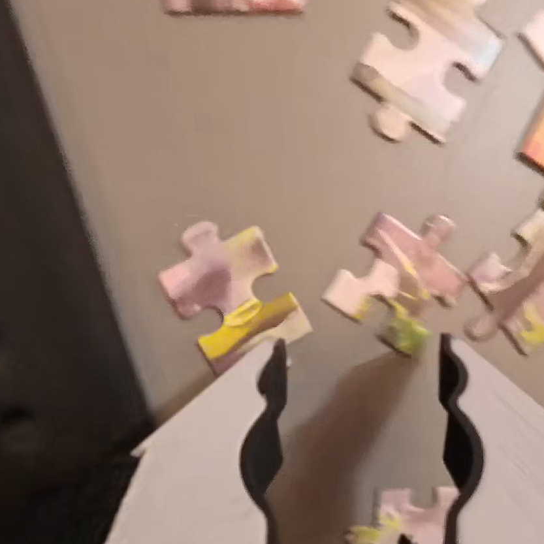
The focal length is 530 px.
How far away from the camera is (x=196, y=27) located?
161 mm

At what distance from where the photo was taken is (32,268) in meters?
0.14

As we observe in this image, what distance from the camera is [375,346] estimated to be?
0.16m

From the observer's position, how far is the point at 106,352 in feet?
0.49

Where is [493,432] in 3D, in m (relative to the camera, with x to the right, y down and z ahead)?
(0.041, 0.030, 0.087)

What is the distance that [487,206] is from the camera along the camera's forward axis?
0.16 metres

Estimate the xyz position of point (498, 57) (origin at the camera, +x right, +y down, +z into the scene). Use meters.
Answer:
(0.067, -0.059, 0.161)

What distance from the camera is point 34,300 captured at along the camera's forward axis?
142mm

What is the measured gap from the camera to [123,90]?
161mm

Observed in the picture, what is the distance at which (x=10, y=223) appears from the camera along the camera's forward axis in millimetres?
143

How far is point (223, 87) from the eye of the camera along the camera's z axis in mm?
161
